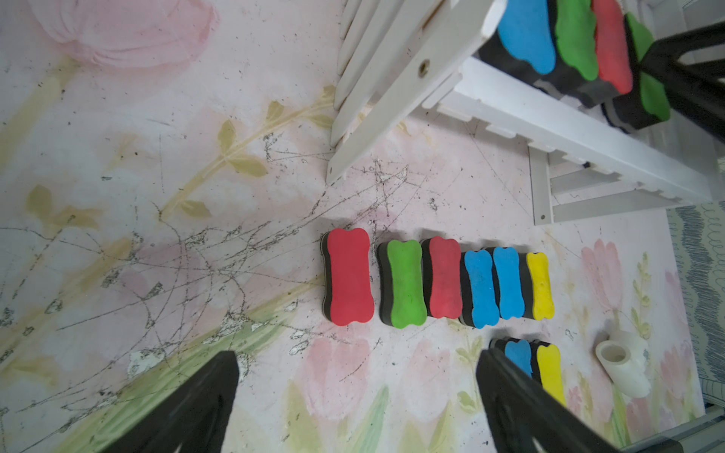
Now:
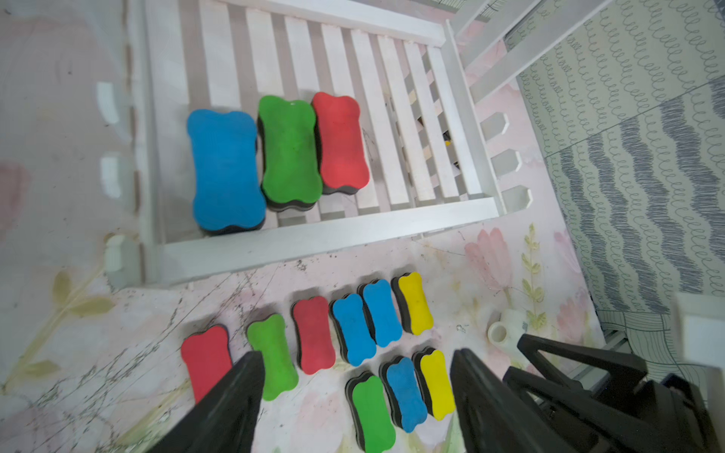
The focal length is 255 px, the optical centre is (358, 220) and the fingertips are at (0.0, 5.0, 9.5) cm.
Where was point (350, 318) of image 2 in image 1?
[479, 275]
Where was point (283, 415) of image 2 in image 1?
[396, 353]
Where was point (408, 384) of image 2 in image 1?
[524, 369]
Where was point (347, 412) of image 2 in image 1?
[456, 376]
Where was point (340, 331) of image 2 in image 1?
[468, 284]
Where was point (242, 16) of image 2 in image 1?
out of view
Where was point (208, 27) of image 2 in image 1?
out of view
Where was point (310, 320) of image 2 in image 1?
[443, 261]
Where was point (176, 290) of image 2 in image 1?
[323, 180]
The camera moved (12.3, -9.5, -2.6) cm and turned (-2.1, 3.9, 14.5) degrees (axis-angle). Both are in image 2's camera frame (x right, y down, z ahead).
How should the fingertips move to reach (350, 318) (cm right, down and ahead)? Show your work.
In image 1: (479, 275)
Lens distortion: small
With the camera's turn undone = (479, 275) rotated by (2.1, -3.9, -14.5) degrees = (466, 235)
Parallax in x = 466 - 350 = 116 px
Pixels from centre = 466 - 358 = 108 px
Depth = (focal length * move right - pixels from centre * move ahead) / parallax = (255 * 12.3 - 108 * (-2.6)) / 116 = (3136.5 - (-280.8)) / 116 = 3417.3 / 116 = 29.5 cm
Right of the camera ≈ -0.8 cm
Down from the camera ≈ 10.6 cm
From the fingertips = (right, down, depth) - fingertips = (-0.8, 10.6, 29.5) - (0.0, 5.0, 9.5) = (-0.8, 5.6, 20.0) cm
Between the fingers? no
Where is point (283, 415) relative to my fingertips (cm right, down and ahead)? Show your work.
In image 1: (396, 353)
Lens distortion: small
With the camera's turn undone = (396, 353) rotated by (2.1, -3.9, -14.5) degrees = (408, 329)
Parallax in x = 408 - 283 = 125 px
Pixels from centre = 408 - 358 = 50 px
Depth = (focal length * move right - pixels from centre * move ahead) / parallax = (255 * 12.3 - 50 * (-2.6)) / 125 = (3136.5 - (-130)) / 125 = 3266.5 / 125 = 26.1 cm
Right of the camera ≈ -7.7 cm
Down from the camera ≈ 18.7 cm
From the fingertips = (right, down, depth) - fingertips = (-7.7, 18.7, 26.1) - (0.0, 5.0, 9.5) = (-7.7, 13.7, 16.6) cm
Between the fingers? no
